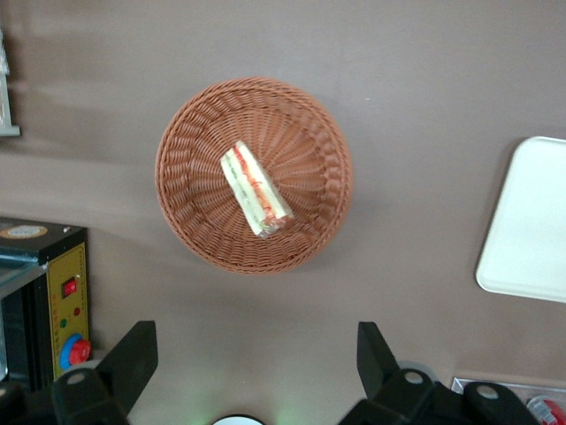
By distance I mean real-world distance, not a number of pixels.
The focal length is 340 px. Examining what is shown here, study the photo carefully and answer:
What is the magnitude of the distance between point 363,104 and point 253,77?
17.6 centimetres

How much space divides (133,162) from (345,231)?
1.214 feet

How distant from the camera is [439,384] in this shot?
4.32 inches

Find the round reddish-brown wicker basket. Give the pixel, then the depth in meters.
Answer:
[185,220], 0.548 meters

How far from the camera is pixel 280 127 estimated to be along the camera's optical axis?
20.80 inches

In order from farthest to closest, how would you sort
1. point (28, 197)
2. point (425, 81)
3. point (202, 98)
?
point (28, 197)
point (425, 81)
point (202, 98)

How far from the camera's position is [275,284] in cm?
61.1

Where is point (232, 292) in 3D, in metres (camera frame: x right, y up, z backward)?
(-0.096, -0.136, -0.617)

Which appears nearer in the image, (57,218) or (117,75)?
(117,75)

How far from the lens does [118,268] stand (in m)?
0.61

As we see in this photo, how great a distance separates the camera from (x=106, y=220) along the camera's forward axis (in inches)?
23.14

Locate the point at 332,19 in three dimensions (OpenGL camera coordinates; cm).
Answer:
(6.8, 28.9, -49.9)

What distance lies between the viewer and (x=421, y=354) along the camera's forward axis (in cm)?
63.9

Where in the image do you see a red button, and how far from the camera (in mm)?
(80, 351), 579 mm

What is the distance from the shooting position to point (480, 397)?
0.09 metres

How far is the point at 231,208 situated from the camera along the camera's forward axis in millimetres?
564

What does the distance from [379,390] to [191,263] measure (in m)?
0.53

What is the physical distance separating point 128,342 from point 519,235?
635mm

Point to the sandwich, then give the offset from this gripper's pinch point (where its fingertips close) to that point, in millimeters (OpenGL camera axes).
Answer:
(256,189), offset (-28, 91, -311)

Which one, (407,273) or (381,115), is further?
(407,273)

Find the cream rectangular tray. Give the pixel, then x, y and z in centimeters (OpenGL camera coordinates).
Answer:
[531, 220], at (40.9, -0.6, -56.6)
